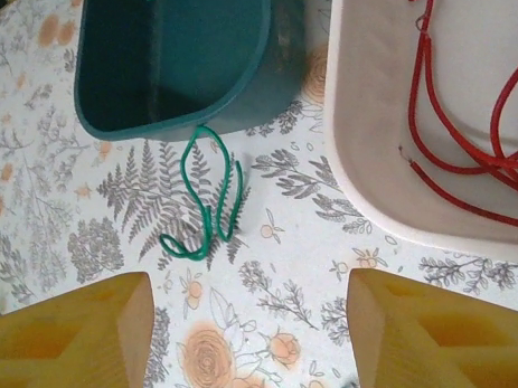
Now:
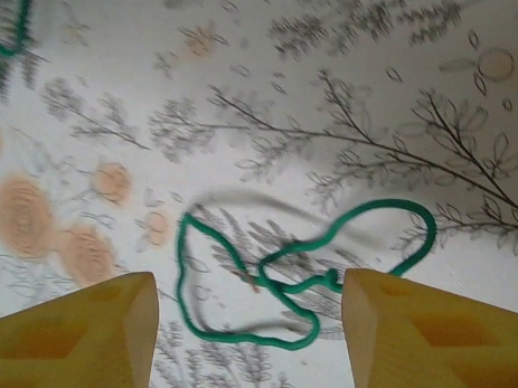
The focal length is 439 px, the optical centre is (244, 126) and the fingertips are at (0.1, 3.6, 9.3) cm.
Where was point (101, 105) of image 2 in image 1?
[285, 288]
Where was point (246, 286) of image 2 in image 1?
out of view
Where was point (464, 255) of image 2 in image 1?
out of view
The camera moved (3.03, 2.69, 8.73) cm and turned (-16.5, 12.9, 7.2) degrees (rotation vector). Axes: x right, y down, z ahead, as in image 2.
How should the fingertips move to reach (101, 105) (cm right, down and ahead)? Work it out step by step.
In image 1: (285, 288)
Lens distortion: small
Without the rotation = (285, 288) rotated by (16.5, -12.9, -7.2) degrees = (197, 155)
Shift in x = 197 - 101 = 96 px
Pixels from centre = 197 - 244 = -47 px
Depth = (focal length * move right - pixels from centre * move ahead) / shift = (439 * 3.03 - (-47) * 8.73) / 96 = (1330.17 - (-410.31)) / 96 = 1740.48 / 96 = 18.1 cm
Right of the camera = (x - centre x) * depth / focal length = (101 - 244) * 18.1 / 439 = -5.9 cm
Down from the camera = (y - centre y) * depth / focal length = (105 - 126) * 18.1 / 439 = -0.9 cm
From the fingertips = (right, down, depth) - fingertips = (-5.9, -0.9, 18.1) - (0.1, 3.6, 9.3) = (-6.0, -4.5, 8.8) cm
Between the fingers? no
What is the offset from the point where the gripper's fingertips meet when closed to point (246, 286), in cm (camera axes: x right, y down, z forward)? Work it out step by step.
In image 1: out of view, so can't triangulate
Depth by eye: about 16.0 cm
Right of the camera = (x - centre x) * depth / focal length = (246 - 244) * 16.0 / 439 = 0.1 cm
Down from the camera = (y - centre y) * depth / focal length = (286 - 126) * 16.0 / 439 = 5.8 cm
From the fingertips = (right, down, depth) - fingertips = (0.1, 5.8, 16.0) - (0.1, 3.6, 9.3) = (0.0, 2.2, 6.7) cm
Between the fingers? no
